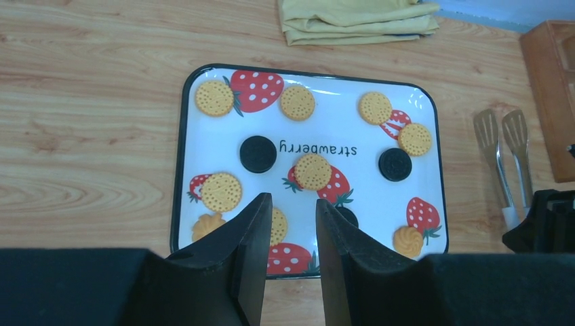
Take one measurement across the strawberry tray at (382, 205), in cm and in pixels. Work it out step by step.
Real span ≈ 36.0 cm
Edges: (177, 165), (443, 187)
Span in the image = √((443 - 177)² + (187 - 165)²) = 267 px
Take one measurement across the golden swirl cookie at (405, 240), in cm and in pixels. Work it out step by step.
Real span ≈ 4.0 cm
Edges: (393, 236), (422, 246)
Span in the image = √((422 - 393)² + (246 - 236)²) = 31 px
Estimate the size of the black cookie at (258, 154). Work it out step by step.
Real span ≈ 4.7 cm
Edges: (258, 136), (258, 172)
Span in the image = 172 - 136 = 36 px
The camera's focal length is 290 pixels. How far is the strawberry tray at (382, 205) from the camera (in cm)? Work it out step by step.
Depth = focal length × real span / span in the image = 290 × 36.0 / 267 = 39.1 cm
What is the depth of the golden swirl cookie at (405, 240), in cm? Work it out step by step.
Depth = focal length × real span / span in the image = 290 × 4.0 / 31 = 37.4 cm
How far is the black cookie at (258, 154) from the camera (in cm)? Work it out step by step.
Depth = focal length × real span / span in the image = 290 × 4.7 / 36 = 37.9 cm
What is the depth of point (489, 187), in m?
0.440
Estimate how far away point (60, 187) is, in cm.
32.9
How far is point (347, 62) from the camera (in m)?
0.434
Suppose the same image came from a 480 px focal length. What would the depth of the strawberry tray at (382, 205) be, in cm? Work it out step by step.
Depth = focal length × real span / span in the image = 480 × 36.0 / 267 = 64.7 cm
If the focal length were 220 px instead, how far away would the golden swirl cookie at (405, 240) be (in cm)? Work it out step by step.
Depth = focal length × real span / span in the image = 220 × 4.0 / 31 = 28.4 cm
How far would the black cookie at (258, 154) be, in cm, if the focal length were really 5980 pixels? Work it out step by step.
Depth = focal length × real span / span in the image = 5980 × 4.7 / 36 = 780.7 cm
